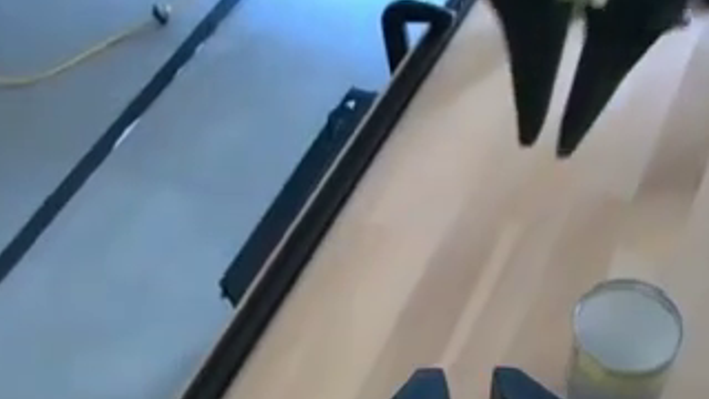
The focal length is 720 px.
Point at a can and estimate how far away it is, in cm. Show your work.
Pixel: (628, 324)
Endpoints: (572, 351), (674, 360)
Span in the image = √((674 − 572)² + (360 − 351)²) = 102 px
Actual span ≈ 6.0 cm
Depth = focal length × actual span / span in the image = 720 × 6.0 / 102 = 42.4 cm
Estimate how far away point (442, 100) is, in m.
0.727
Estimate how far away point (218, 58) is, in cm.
219.1
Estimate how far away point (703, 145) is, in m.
0.644
